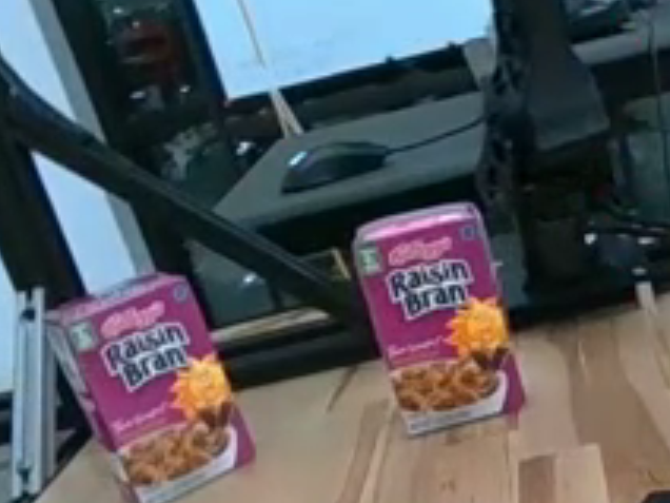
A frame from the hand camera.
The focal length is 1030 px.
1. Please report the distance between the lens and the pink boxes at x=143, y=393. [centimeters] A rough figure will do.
64
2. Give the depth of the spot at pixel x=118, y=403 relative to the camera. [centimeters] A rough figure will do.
63
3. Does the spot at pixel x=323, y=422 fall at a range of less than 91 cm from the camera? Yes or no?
yes
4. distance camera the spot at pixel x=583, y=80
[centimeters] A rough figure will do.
70
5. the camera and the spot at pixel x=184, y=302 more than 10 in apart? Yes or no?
yes
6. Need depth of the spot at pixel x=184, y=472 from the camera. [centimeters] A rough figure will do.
65
